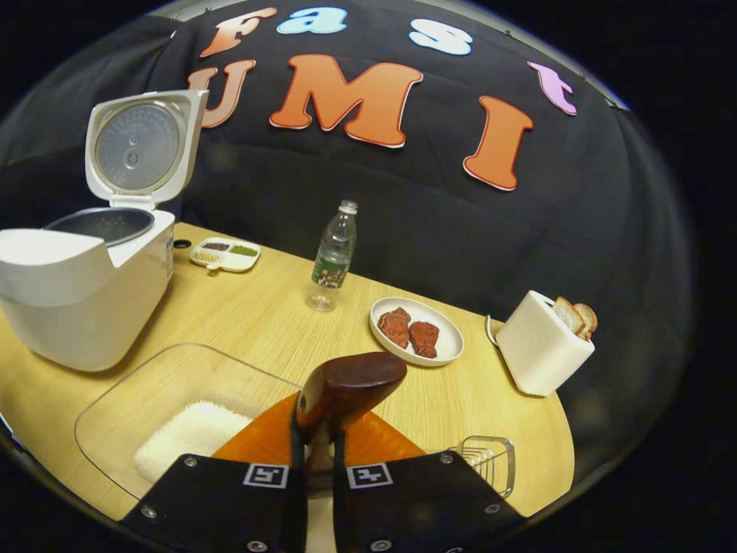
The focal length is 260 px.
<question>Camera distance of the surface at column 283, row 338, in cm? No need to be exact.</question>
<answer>37</answer>
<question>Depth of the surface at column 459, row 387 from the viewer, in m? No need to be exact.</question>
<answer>0.38</answer>
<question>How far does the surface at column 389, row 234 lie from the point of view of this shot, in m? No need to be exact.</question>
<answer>0.66</answer>
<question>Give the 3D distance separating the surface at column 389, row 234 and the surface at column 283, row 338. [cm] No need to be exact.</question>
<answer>42</answer>
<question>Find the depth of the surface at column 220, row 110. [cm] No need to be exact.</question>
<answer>50</answer>
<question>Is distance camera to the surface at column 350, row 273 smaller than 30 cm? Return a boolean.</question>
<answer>false</answer>
